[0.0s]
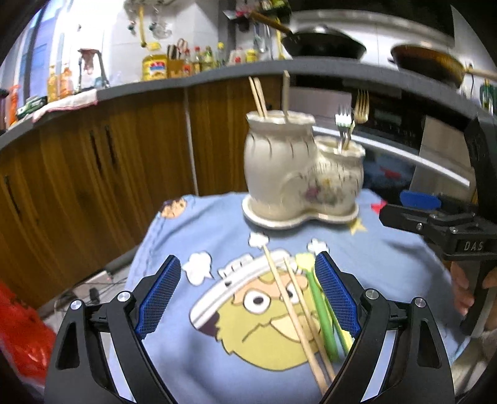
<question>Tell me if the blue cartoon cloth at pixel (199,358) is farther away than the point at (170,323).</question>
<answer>no</answer>
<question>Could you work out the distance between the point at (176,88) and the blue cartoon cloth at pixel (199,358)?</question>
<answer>876 mm</answer>
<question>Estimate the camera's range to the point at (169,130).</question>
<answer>730 mm</answer>
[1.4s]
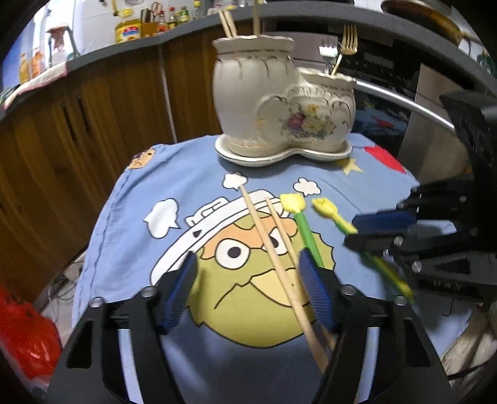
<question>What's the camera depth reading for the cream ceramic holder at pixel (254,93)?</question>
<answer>152 mm</answer>
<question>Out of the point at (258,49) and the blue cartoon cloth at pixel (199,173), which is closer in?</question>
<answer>the point at (258,49)</answer>
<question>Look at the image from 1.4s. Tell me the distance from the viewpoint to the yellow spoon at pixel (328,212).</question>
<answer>171 mm</answer>
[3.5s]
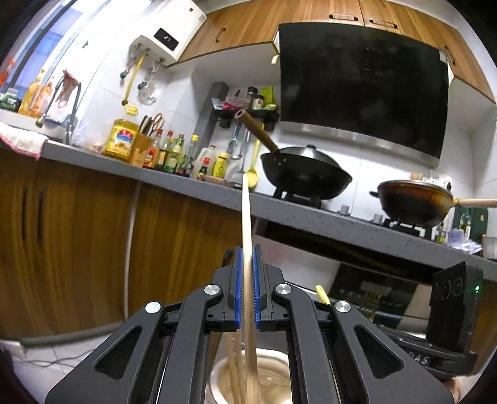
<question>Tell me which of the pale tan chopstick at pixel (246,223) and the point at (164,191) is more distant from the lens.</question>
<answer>the point at (164,191)</answer>
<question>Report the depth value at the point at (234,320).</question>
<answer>68 mm</answer>
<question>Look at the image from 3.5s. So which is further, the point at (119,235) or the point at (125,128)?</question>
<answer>the point at (125,128)</answer>
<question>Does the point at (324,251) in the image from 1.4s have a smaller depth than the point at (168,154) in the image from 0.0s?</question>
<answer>yes</answer>
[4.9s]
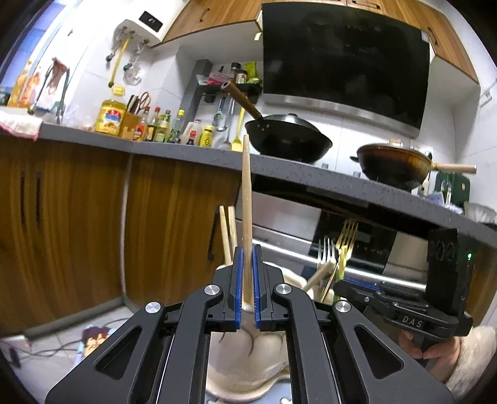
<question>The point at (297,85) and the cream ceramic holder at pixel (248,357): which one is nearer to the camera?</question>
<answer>the cream ceramic holder at pixel (248,357)</answer>
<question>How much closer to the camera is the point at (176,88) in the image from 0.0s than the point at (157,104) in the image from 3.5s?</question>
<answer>406 mm</answer>
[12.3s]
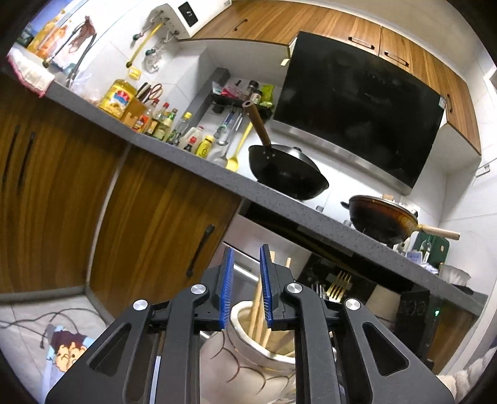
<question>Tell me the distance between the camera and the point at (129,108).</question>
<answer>791 mm</answer>
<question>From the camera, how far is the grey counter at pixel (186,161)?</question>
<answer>473 mm</answer>
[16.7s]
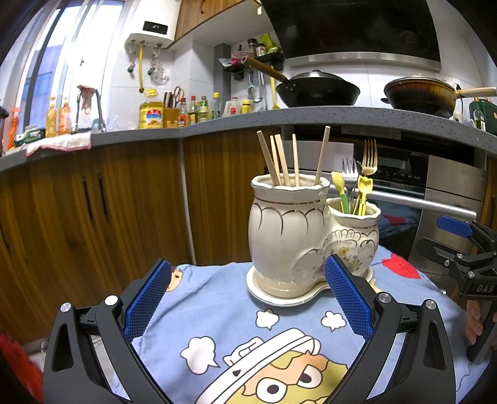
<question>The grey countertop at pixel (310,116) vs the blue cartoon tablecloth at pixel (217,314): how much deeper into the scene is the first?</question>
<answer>201 mm</answer>
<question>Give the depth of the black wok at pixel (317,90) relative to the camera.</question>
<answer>559 mm</answer>
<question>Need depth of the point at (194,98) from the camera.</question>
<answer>961 mm</answer>
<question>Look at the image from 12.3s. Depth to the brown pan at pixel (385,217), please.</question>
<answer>527 mm</answer>
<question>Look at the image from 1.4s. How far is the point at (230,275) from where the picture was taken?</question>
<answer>134 mm</answer>
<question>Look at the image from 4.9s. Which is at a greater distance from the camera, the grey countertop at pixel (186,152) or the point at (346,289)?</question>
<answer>the grey countertop at pixel (186,152)</answer>
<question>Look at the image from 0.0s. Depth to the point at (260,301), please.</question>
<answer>176 mm</answer>
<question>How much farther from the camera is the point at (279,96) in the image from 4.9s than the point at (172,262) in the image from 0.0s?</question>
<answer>808 mm</answer>
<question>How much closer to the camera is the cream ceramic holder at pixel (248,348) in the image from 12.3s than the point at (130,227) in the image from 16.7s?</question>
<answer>537 mm</answer>
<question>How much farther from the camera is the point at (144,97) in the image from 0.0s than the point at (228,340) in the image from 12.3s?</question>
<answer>459 mm</answer>
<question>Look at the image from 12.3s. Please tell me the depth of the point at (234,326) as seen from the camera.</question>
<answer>120 mm</answer>
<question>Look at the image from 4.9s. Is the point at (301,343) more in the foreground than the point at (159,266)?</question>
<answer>yes</answer>
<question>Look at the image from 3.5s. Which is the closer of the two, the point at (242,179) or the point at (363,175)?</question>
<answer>the point at (363,175)</answer>
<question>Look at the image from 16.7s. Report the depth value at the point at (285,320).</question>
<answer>192 mm</answer>
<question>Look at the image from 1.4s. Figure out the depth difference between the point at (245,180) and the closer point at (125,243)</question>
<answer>69 mm</answer>
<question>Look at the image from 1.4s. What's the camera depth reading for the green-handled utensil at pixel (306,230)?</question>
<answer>156 mm</answer>
